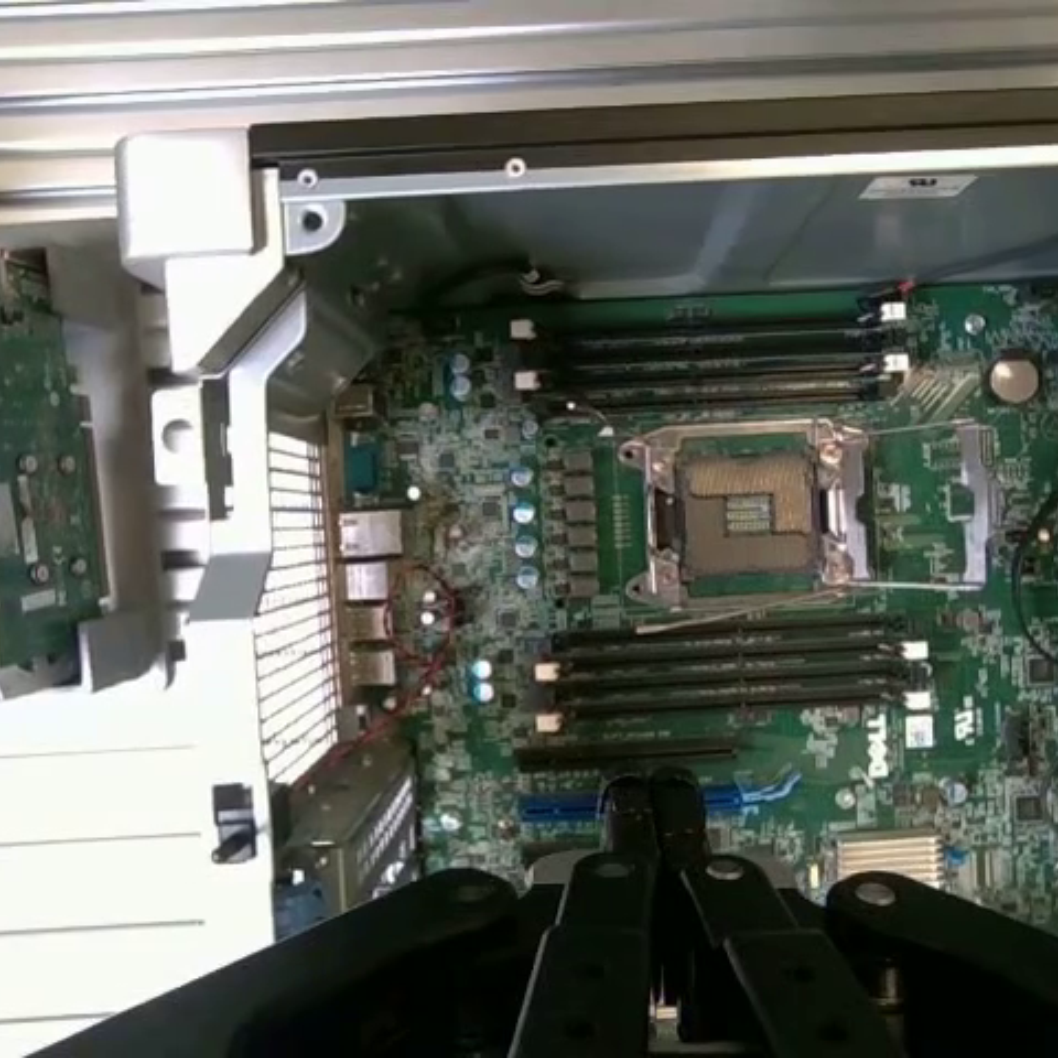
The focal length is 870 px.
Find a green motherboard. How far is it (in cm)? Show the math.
Location: (854, 695)
Opposite edges: (397, 630), (1011, 611)
Size in pixels = sqrt((1011 - 397)^2 + (630 - 611)^2) = 614 px
Actual size ≈ 25.6 cm
Distance from the camera = focal length * actual size / size in pixels = 870 * 25.6 / 614 = 36.3 cm
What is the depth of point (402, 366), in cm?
35.9
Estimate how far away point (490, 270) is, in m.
0.310
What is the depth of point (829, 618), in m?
0.358
